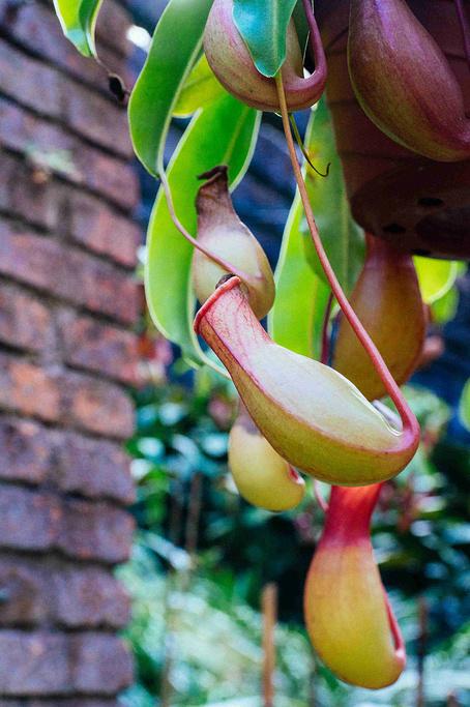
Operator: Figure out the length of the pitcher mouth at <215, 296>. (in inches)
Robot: About 1.0 in
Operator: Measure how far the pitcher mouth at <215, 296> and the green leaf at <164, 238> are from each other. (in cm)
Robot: About 17.5 cm
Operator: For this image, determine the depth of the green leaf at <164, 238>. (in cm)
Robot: About 68.9 cm
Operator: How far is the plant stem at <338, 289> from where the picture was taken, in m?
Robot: About 0.522 m
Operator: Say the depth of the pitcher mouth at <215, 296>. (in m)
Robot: About 0.520 m
